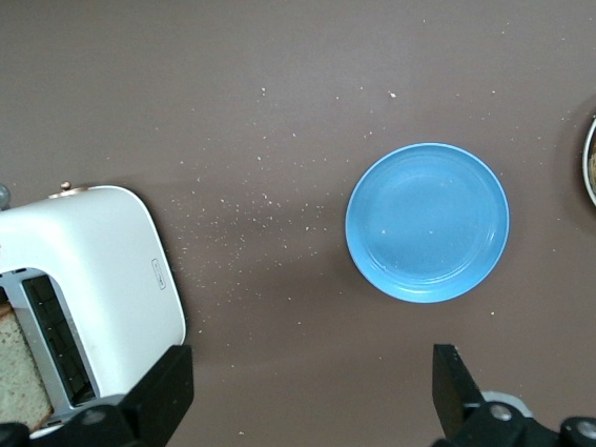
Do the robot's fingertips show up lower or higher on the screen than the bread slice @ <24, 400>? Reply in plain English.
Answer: In the 2D image, the robot's fingertips appear higher than the bread slice @ <24, 400>.
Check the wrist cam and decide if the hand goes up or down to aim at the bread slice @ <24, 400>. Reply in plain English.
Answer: To line up on the bread slice @ <24, 400>, the camera view shows the gripper should go down.
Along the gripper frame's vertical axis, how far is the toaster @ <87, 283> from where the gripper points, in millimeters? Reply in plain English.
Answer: The up/down move of the end effector in its own frame that lines it up with the toaster @ <87, 283> is 30 millimetres down.
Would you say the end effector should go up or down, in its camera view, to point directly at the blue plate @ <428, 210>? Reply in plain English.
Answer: Going by the hand-eye camera, the hand must shift toward the blue plate @ <428, 210> up.
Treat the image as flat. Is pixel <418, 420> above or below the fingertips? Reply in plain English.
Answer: In the image, pixel <418, 420> is below the fingertips.
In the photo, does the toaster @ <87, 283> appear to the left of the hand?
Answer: yes
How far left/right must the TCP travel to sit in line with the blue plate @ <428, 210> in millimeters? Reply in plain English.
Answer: I need to move sideways to line up with the blue plate @ <428, 210>, and the move is 119 millimetres to the right.
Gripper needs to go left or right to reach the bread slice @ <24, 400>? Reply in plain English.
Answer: Measured against the claw, the bread slice @ <24, 400> lies left.
